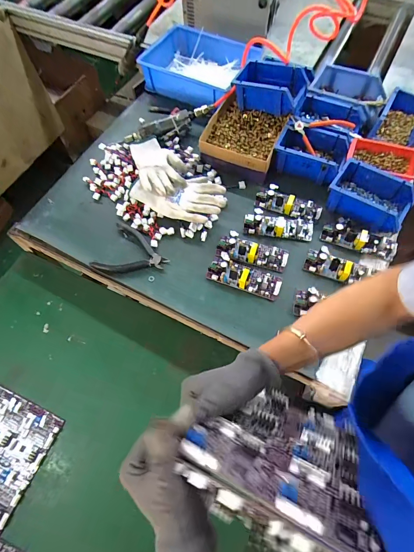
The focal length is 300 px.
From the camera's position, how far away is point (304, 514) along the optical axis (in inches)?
9.74

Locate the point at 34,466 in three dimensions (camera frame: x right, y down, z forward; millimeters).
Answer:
(-303, 336, 533)

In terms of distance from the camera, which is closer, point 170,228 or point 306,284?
point 306,284

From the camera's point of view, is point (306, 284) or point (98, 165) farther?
point (98, 165)

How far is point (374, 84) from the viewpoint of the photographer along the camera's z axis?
750 millimetres

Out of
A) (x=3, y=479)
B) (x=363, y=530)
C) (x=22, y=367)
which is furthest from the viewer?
(x=22, y=367)

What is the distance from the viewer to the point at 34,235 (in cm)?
68.3

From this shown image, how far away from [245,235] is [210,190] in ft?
0.393

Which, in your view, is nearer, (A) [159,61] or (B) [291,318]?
(B) [291,318]

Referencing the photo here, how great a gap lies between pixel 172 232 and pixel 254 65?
46.7cm

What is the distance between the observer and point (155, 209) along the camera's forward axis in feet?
2.226

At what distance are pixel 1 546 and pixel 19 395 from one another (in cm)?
22.9

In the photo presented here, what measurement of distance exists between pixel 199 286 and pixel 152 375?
200 millimetres

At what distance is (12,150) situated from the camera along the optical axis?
144.9 centimetres

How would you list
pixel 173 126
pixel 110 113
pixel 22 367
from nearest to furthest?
pixel 22 367
pixel 173 126
pixel 110 113

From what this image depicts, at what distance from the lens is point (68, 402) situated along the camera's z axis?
582 millimetres

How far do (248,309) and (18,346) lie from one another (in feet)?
1.584

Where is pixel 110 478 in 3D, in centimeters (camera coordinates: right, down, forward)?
(-16.6, 34.9, 52.1)

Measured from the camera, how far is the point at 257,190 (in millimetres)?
713

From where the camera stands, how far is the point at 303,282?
59.7cm

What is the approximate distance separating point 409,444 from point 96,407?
50.6 centimetres

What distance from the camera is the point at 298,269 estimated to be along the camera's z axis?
609 mm

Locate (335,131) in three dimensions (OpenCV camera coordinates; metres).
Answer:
(0.293, -0.332, 0.693)
